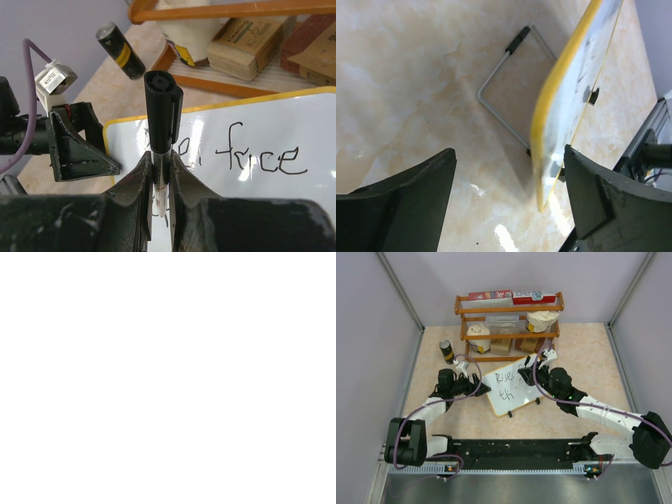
Does the black marker seen at (161, 112) sit beyond the 2 inches mark from the camera? Reply YES or NO. -> YES.
the depth at the spot at pixel (316, 134)? Tell me briefly. -> The depth at the spot at pixel (316, 134) is 7.6 inches.
Work out how far the spot at pixel (91, 167) is from the camera's viewpoint. Answer in a sentence. -> The range from the camera to the spot at pixel (91, 167) is 11.5 inches.
